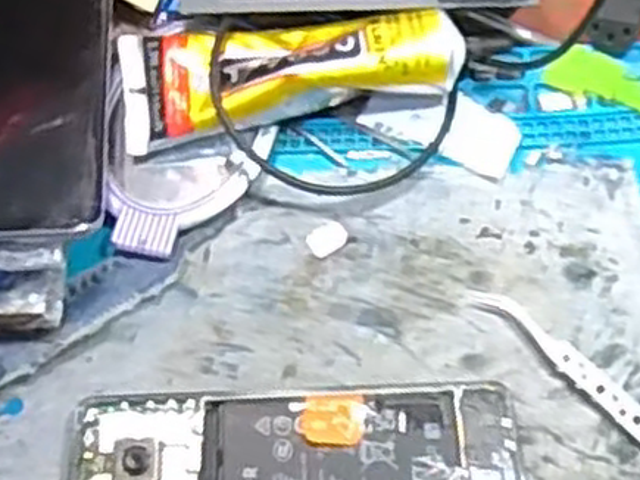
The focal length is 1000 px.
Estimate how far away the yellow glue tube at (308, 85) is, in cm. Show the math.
Opposite edges: (123, 96), (461, 69)
Actual size ≈ 14.7 cm
Size in the image = √((461 − 123)² + (96 − 69)²) = 339 px
Distance from the camera = focal length × actual size ÷ size in the image = 1000 × 14.7 ÷ 339 = 43.4 cm
